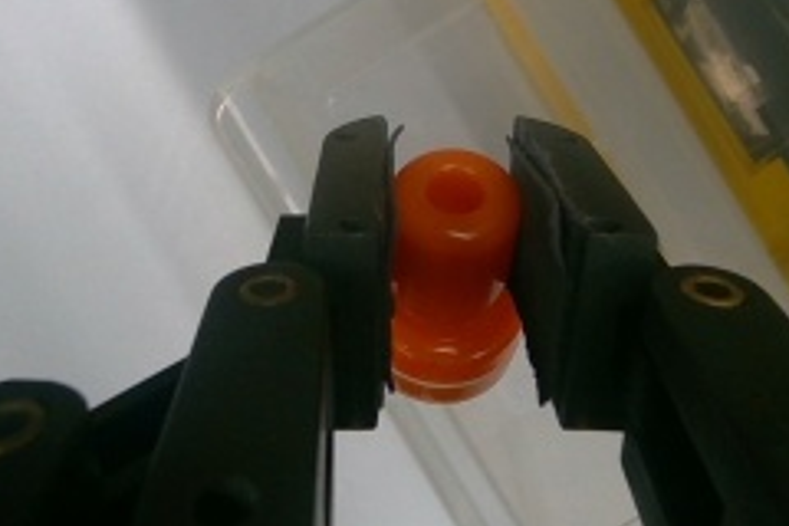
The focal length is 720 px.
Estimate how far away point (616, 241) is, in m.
0.076
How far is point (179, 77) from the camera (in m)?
0.337
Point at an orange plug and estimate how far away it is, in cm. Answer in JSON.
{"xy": [455, 333], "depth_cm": 10.3}
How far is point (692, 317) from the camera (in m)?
0.068
